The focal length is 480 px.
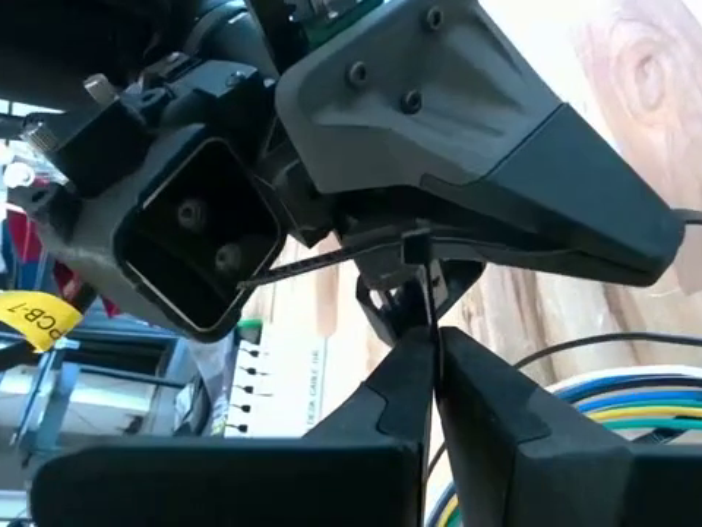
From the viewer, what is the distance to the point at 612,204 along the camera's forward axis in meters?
0.093

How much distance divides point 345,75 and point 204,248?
0.204 ft

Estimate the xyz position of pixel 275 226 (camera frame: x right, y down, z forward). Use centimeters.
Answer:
(-2.4, -1.2, 15.4)

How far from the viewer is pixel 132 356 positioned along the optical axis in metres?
3.831

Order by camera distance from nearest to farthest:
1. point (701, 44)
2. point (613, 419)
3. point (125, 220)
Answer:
point (125, 220), point (613, 419), point (701, 44)

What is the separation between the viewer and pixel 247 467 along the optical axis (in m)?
0.035

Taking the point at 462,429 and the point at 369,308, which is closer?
the point at 462,429

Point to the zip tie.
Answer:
(430,293)

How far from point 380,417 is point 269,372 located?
11.71 inches

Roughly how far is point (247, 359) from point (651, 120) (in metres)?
0.303

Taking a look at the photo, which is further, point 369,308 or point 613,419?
point 369,308

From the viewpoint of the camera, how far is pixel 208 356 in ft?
1.671

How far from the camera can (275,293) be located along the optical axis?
19.60 inches

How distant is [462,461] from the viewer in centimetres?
8.3

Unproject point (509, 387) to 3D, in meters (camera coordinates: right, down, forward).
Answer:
(0.025, 0.019, 0.071)

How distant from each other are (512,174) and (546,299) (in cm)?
11.2

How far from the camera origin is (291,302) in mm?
451

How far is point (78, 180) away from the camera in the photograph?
0.397ft
